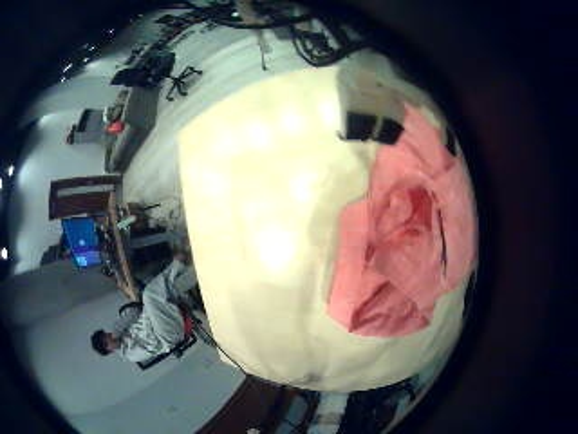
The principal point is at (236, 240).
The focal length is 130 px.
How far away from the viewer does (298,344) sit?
22.4 centimetres

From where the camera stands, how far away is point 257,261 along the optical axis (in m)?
0.24

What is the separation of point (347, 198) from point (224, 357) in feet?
1.83

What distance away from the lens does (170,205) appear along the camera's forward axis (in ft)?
5.43

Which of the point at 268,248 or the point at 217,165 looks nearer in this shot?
the point at 268,248

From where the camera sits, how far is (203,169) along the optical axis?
0.888ft

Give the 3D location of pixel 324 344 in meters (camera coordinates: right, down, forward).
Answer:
(0.174, 0.206, 0.193)

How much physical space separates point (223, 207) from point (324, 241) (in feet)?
0.62

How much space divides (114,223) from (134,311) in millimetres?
915

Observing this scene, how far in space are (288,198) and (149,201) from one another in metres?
2.50

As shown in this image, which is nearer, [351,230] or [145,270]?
[351,230]

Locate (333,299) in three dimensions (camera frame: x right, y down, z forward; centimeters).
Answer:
(12.8, 7.8, 14.6)

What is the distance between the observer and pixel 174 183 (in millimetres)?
1539

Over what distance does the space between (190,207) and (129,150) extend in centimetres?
353.7

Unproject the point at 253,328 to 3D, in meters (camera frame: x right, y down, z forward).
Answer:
(0.041, 0.205, 0.281)

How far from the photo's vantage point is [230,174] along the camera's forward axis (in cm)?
23.8

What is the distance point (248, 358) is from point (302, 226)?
1.314 feet

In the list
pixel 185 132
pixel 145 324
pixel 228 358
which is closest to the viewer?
pixel 185 132

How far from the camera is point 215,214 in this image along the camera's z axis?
27.5cm

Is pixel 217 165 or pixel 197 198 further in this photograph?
pixel 197 198

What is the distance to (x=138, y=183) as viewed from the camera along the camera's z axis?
2247 mm

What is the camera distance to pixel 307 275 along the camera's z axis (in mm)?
197

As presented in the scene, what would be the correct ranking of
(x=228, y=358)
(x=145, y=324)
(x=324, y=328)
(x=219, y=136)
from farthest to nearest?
(x=145, y=324) > (x=228, y=358) > (x=219, y=136) > (x=324, y=328)
